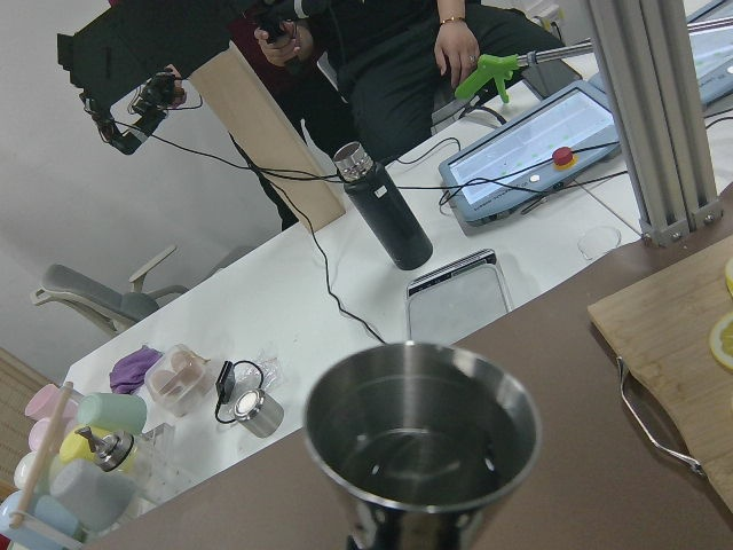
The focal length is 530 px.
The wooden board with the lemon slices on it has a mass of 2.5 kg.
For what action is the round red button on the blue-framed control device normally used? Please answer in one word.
Stopping

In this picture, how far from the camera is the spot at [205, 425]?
89.1 cm.

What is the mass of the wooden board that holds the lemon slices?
The mass of the wooden board is 2.5 kg.

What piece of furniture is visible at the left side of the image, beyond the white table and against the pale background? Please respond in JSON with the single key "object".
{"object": "chair"}

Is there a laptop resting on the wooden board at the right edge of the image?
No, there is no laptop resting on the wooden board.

